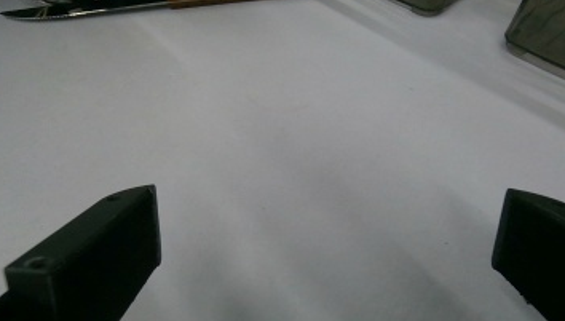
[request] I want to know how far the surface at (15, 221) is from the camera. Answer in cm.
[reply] 13.6 centimeters
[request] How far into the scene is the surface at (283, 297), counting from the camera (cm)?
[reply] 11.1 centimeters
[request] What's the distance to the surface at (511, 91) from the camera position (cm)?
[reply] 15.8 centimeters
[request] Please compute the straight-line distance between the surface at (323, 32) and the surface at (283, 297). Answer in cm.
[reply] 14.4 centimeters
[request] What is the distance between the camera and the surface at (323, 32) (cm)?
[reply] 19.4 centimeters
